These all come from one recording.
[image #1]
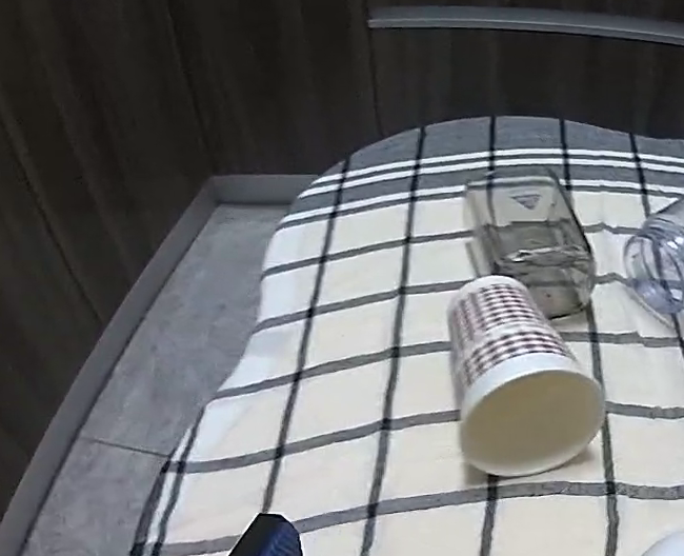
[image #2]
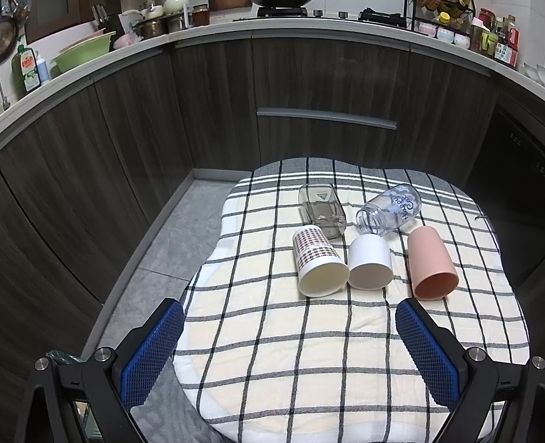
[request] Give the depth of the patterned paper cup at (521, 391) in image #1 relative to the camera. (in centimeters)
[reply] 28.1cm
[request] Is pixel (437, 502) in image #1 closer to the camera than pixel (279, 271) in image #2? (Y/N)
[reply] Y
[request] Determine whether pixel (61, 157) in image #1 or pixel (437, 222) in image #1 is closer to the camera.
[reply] Pixel (437, 222) in image #1
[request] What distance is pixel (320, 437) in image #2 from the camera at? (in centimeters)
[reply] 21.9cm
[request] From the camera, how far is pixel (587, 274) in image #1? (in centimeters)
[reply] 36.5cm
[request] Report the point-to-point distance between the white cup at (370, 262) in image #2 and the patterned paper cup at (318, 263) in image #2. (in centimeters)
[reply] 7.2cm
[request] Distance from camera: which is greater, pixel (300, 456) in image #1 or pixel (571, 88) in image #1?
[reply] Pixel (571, 88) in image #1
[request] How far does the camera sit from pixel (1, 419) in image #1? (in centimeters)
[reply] 84.0cm
